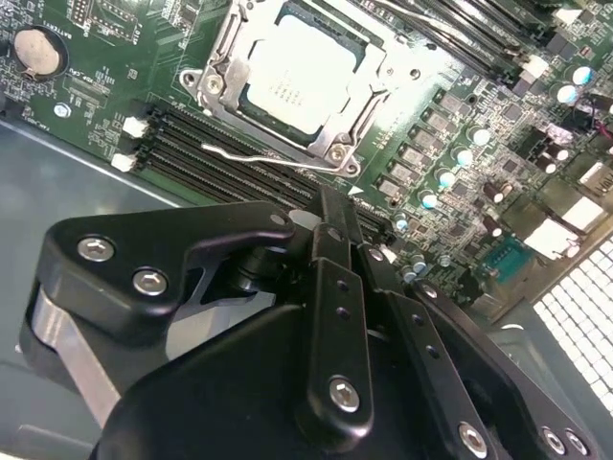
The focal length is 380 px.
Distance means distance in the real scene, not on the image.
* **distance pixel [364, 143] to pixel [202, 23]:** 0.10 metres.
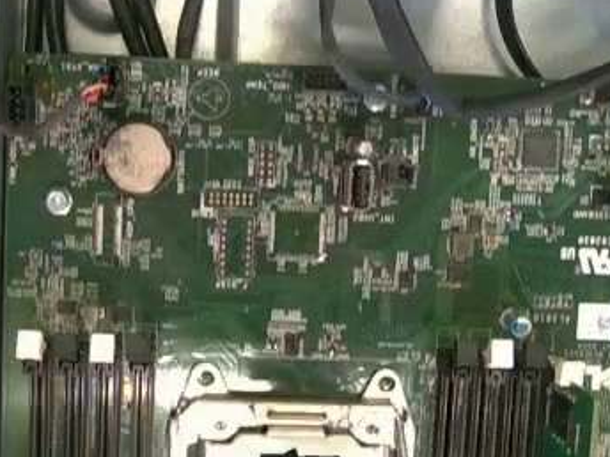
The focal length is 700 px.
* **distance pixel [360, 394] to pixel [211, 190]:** 0.08 metres.
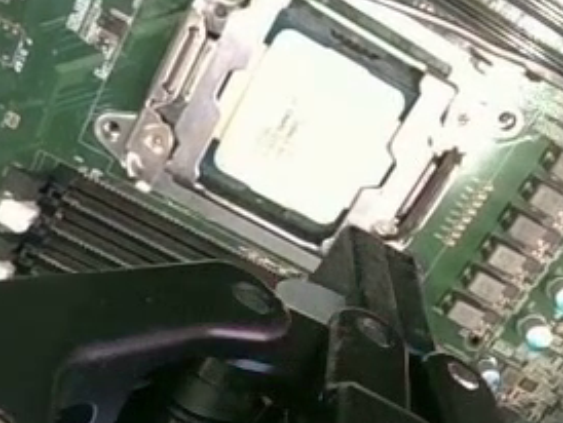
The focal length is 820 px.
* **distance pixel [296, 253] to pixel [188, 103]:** 0.05 metres.
